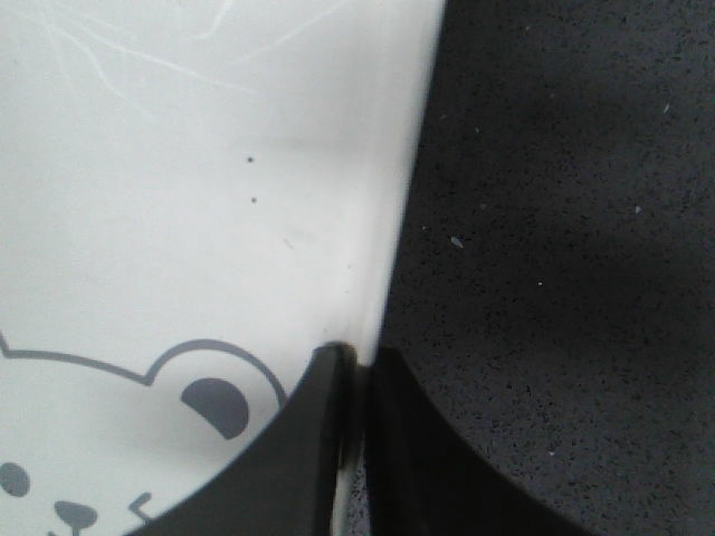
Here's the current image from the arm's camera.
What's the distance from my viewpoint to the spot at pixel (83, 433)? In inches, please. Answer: About 5.5 in.
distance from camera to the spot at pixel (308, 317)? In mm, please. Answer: About 129 mm.
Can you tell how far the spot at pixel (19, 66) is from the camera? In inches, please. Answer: About 4.5 in.
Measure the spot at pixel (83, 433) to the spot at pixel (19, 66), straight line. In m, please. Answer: About 0.087 m.
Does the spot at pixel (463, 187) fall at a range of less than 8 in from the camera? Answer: No.
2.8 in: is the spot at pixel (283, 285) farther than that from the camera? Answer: Yes.
